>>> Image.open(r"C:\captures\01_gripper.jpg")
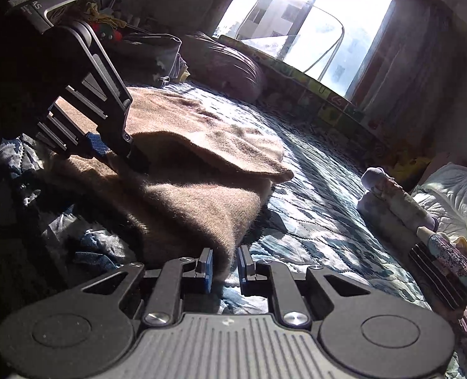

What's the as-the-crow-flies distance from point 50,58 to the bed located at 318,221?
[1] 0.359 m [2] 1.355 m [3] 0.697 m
1
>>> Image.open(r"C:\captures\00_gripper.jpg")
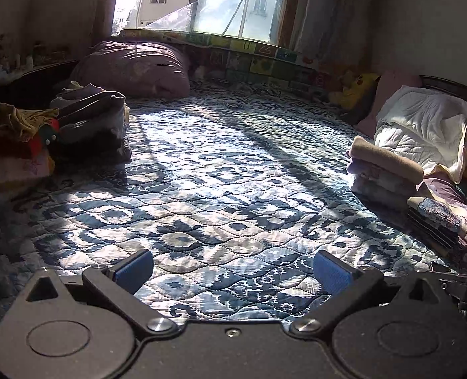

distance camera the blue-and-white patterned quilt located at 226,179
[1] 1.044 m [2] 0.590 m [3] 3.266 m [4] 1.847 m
2
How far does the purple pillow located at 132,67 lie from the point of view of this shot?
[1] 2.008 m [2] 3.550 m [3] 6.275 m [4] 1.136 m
4
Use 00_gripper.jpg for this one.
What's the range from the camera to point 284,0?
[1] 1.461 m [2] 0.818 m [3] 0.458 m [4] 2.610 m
1
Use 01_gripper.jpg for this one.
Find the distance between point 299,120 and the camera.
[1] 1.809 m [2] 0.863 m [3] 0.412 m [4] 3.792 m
1
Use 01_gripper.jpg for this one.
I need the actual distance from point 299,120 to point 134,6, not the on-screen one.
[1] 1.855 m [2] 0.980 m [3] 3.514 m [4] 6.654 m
1
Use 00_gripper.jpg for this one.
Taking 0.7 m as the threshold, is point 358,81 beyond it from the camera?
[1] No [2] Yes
2
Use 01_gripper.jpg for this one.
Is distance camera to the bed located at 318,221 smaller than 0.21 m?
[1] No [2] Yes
1
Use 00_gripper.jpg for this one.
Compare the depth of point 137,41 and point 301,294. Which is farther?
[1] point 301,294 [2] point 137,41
2
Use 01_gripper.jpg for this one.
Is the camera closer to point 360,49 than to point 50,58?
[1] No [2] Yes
1
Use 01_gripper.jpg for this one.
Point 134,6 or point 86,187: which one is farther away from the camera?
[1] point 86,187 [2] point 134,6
2
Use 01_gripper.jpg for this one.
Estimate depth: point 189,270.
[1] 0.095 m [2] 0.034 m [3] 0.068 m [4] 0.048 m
1
